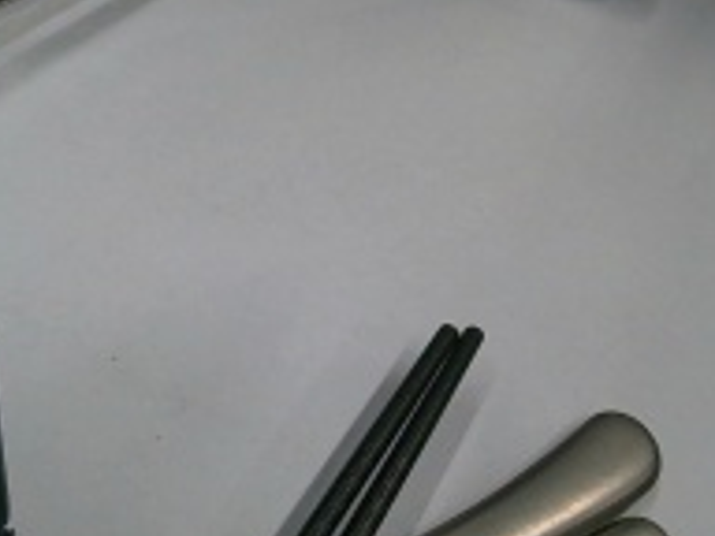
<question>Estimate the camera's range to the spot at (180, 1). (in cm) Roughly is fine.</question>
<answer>26</answer>
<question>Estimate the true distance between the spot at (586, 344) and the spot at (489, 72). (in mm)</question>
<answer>113</answer>
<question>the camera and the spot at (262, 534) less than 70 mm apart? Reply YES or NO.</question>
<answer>NO.</answer>
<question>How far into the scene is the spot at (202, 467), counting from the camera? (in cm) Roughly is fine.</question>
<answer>15</answer>
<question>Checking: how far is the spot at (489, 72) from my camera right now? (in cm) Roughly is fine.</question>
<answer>27</answer>
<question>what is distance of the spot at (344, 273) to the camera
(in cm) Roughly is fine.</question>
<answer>19</answer>
